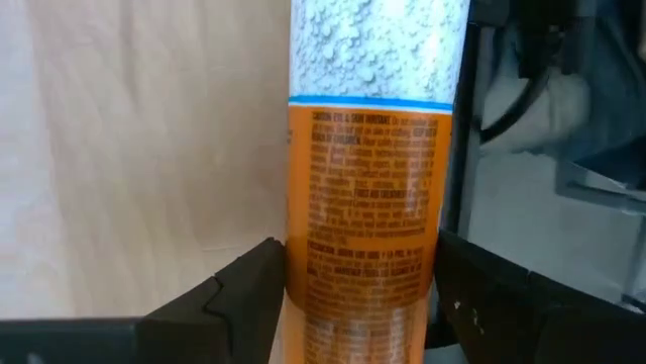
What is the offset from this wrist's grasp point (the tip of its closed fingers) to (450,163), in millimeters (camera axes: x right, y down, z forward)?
(36, -27, 12)

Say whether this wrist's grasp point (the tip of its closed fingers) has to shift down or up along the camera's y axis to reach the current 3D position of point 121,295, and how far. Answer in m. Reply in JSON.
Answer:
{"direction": "down", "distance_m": 0.019}

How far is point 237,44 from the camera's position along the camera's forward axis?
95mm

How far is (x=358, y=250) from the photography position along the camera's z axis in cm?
7.8

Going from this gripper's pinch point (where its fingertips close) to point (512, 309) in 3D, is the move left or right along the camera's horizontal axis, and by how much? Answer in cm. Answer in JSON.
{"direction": "right", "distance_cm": 2.8}

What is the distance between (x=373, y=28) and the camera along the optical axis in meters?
0.07

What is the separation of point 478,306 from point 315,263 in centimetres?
4.0

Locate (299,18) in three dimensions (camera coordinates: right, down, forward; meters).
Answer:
(-0.006, -0.040, 0.077)

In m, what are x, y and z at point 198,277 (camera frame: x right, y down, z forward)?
(-0.045, 0.032, 0.115)

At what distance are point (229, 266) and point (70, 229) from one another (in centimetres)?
6.0

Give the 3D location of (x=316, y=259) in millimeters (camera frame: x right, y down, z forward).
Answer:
(-2, 18, 81)

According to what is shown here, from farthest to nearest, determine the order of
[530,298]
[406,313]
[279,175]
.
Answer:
[279,175], [406,313], [530,298]

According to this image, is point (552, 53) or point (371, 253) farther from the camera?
point (552, 53)

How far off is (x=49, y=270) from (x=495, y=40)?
0.17 metres

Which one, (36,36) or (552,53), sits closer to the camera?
(36,36)

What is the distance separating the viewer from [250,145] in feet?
0.34

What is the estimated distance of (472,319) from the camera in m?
0.08

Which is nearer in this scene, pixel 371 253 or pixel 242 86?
pixel 371 253

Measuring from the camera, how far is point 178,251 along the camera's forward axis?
0.11 metres

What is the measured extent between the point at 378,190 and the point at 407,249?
0.02m

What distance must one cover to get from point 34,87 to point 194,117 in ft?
0.13

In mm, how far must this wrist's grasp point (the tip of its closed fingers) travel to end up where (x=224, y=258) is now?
46

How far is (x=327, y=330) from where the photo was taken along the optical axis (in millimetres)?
82

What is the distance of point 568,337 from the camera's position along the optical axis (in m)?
0.05

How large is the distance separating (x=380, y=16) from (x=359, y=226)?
0.151ft

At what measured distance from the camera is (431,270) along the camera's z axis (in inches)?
3.60

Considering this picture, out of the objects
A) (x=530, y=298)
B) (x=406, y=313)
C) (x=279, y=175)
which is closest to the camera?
(x=530, y=298)
